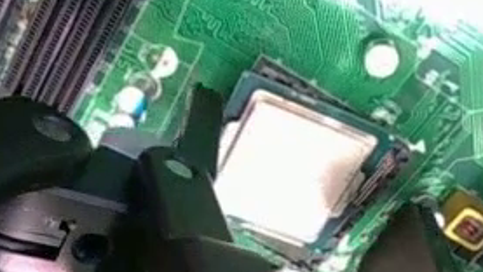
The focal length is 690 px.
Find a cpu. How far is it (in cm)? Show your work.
Location: (288, 164)
Edge pixels: (255, 234), (334, 103)
Apparent size = sqrt((334 - 255)**2 + (234 - 103)**2) = 153 px
Actual size ~ 3.8 cm
Distance from the camera = focal length * actual size / apparent size = 690 * 3.8 / 153 = 17.1 cm
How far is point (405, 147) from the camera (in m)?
0.161
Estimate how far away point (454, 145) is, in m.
0.161
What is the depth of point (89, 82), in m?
0.153
